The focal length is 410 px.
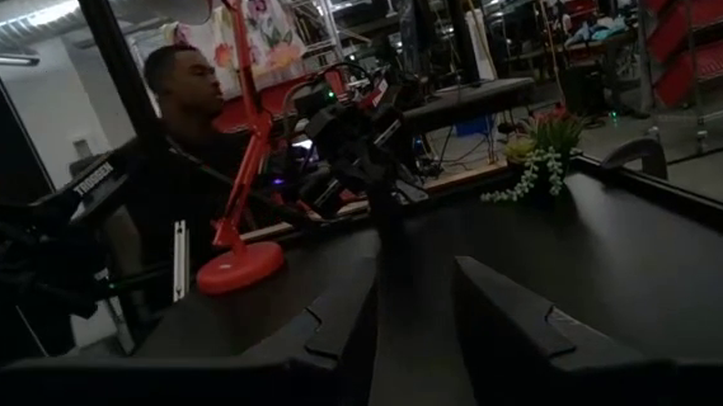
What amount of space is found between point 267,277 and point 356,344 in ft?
2.08

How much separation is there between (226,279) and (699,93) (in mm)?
3343

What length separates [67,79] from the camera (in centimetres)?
384.0

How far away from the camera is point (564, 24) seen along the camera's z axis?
14.842 ft

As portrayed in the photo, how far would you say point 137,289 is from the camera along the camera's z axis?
0.86 meters

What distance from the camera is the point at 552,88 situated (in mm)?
4625

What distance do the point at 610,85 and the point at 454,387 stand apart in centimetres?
472.2

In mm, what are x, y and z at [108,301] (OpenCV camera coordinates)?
(-509, 199, 846)

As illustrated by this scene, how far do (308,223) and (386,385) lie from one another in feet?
1.51

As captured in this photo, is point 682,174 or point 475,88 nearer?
point 475,88

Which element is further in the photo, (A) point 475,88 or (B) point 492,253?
(A) point 475,88

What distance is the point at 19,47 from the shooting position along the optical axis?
3717 mm

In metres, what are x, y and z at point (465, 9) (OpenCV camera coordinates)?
(0.334, -0.619, 1.302)

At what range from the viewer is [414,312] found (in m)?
0.45

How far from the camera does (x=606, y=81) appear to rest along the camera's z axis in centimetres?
415.5

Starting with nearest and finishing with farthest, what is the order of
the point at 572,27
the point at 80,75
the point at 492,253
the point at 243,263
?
the point at 492,253, the point at 243,263, the point at 80,75, the point at 572,27

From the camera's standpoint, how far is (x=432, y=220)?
2.301 ft

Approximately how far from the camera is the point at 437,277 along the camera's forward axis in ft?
1.68

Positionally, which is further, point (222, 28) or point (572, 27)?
point (572, 27)

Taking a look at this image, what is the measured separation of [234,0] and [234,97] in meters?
1.84

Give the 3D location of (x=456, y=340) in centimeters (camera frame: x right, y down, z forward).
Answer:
(9.0, 12.9, 38.5)

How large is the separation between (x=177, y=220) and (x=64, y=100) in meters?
4.02

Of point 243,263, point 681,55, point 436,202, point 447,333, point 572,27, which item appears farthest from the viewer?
point 572,27
